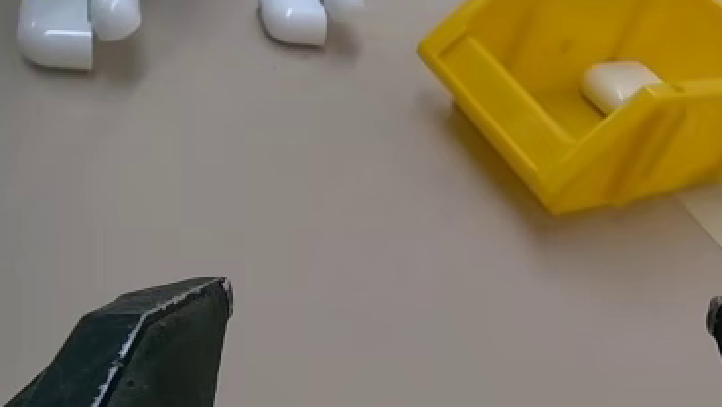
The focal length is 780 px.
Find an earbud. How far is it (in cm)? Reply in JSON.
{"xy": [60, 16], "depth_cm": 32.9}
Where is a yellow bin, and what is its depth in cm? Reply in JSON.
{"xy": [515, 50], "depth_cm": 41.7}
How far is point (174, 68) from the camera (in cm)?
35.9
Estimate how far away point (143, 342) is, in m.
0.072
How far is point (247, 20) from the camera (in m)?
0.408
